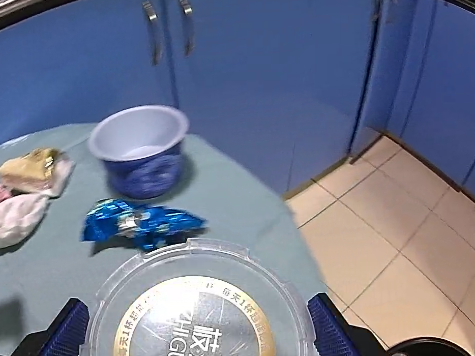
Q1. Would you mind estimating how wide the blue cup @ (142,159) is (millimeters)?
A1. My estimate is 76 millimeters.

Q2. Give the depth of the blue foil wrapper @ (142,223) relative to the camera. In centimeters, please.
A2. It's roughly 22.7 centimeters from the lens.

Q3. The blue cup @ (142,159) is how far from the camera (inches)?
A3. Around 9.3 inches.

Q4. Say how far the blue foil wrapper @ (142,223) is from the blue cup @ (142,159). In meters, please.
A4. About 0.049 meters.

